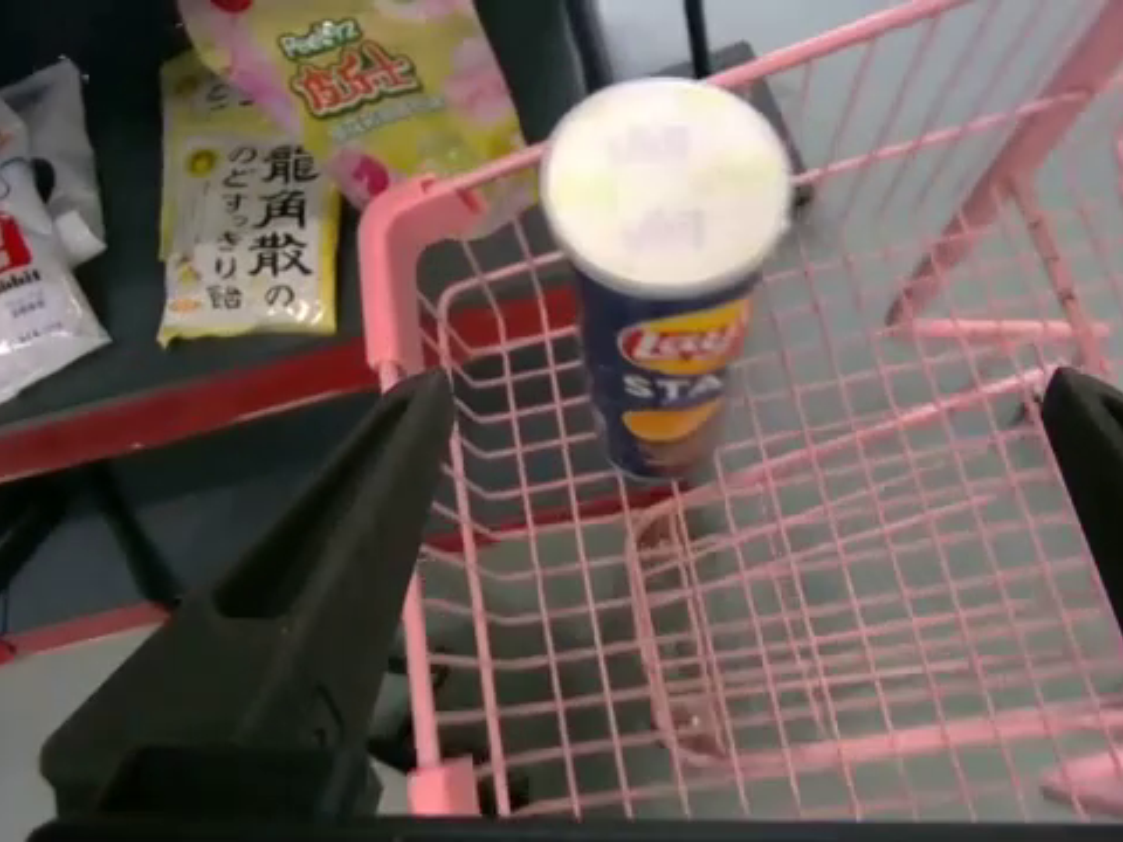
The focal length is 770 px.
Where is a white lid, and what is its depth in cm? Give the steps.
Pixel: (665, 162)
Edges: (541, 188), (789, 188)
Apparent size = 789 - 541 = 248 px
Real size ≈ 6.5 cm
Distance from the camera = focal length * real size / apparent size = 770 * 6.5 / 248 = 20.2 cm
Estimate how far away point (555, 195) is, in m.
0.203
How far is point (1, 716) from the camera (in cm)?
97.8
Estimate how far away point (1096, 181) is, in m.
0.994
